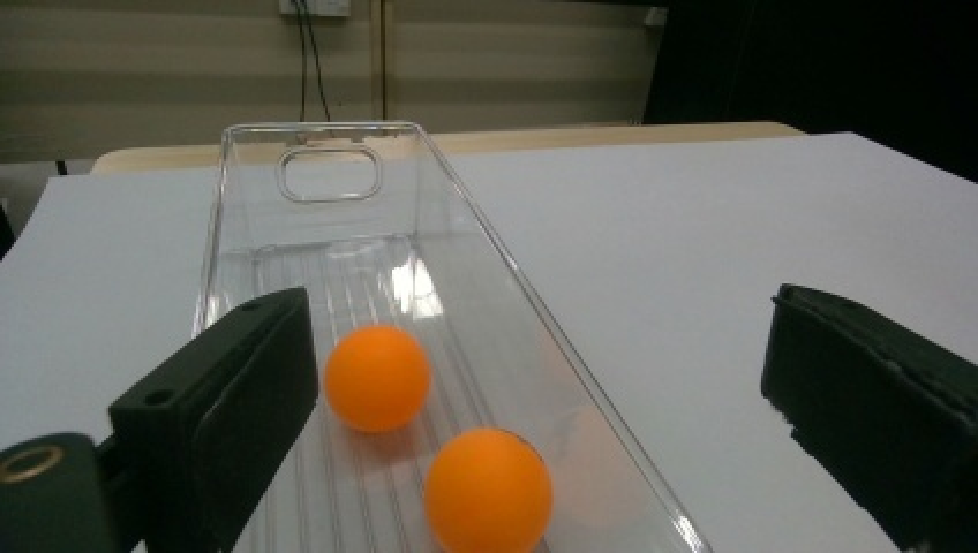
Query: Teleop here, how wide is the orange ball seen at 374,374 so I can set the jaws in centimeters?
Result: roughly 3.8cm
